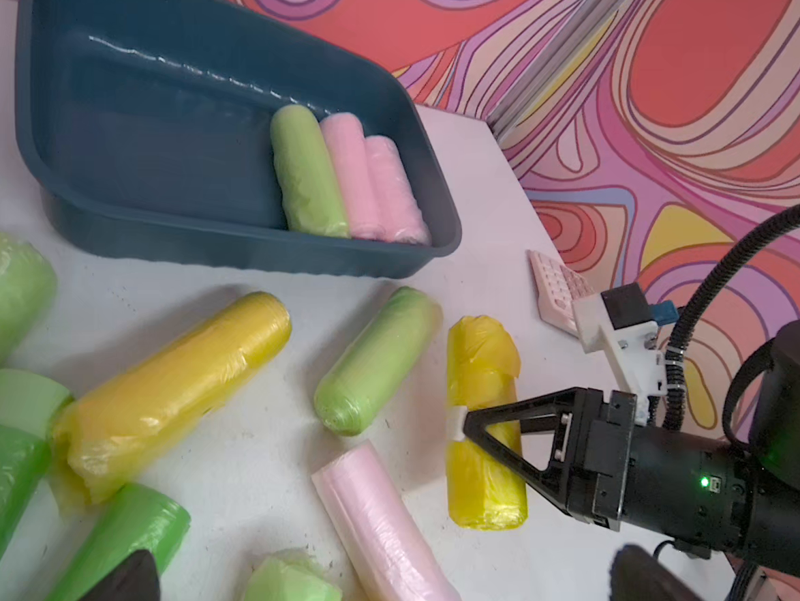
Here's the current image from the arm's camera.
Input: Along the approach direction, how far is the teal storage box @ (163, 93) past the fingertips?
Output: Approximately 395 mm.
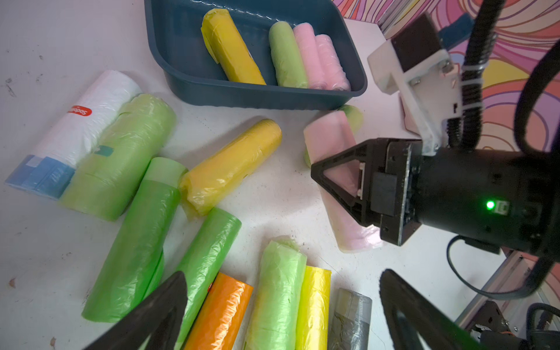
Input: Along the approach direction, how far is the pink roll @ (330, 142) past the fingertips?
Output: Approximately 130 mm.
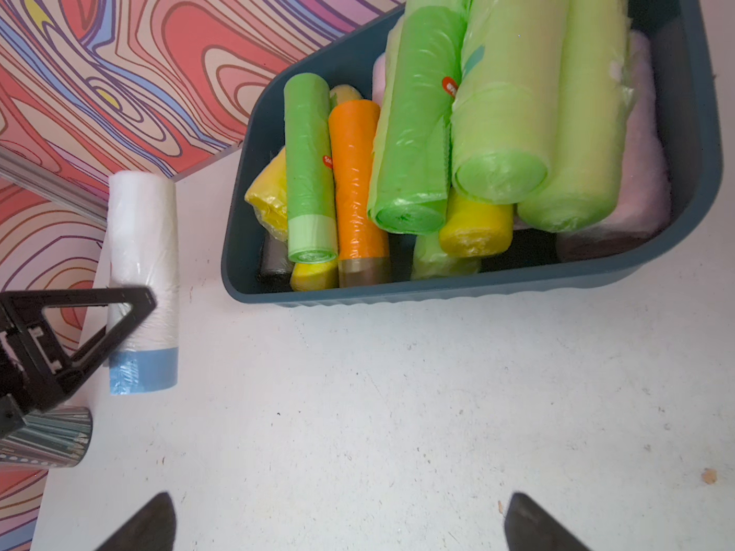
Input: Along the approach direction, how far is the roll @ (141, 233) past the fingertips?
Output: Approximately 186 mm.
